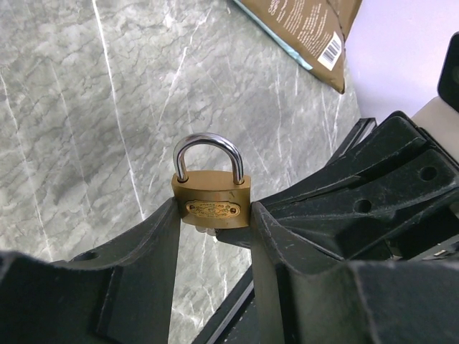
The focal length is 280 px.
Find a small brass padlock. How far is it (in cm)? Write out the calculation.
Location: (212, 198)
Edge pixels: (172, 179), (250, 181)
Size in pixels = √((250 − 172)² + (181 − 179)²) = 78 px
Real size ≈ 3.8 cm
Depth = focal length × real size ÷ size in pixels = 280 × 3.8 ÷ 78 = 13.6 cm
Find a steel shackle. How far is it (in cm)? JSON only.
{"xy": [211, 139], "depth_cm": 12.4}
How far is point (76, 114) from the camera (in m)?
0.221
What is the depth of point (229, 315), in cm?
34.9
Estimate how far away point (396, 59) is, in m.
0.517
